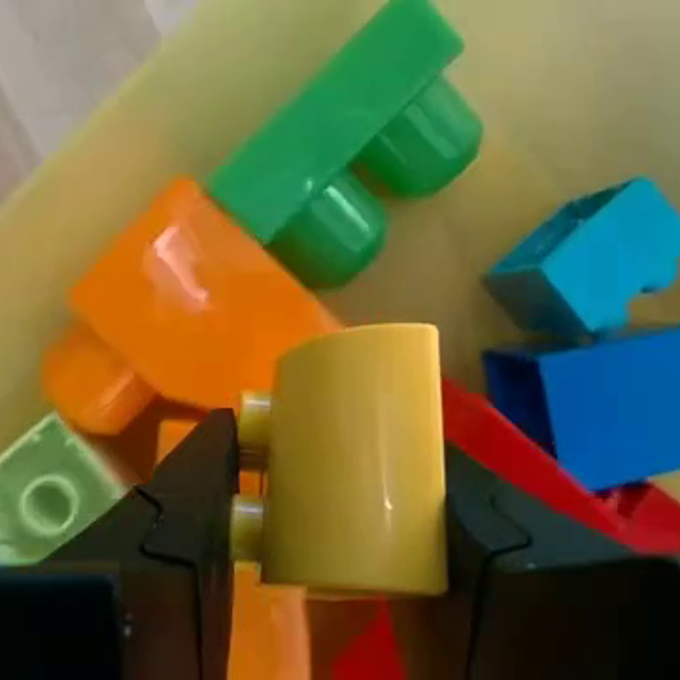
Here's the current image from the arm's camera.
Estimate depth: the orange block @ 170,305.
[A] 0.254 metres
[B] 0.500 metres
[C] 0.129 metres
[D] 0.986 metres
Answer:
C
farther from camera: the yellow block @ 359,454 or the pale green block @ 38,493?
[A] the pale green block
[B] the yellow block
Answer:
A
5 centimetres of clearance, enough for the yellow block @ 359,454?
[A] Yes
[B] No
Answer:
A
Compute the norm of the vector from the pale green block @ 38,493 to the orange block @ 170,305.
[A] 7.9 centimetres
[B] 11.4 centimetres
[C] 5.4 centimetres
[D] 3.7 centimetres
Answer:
C
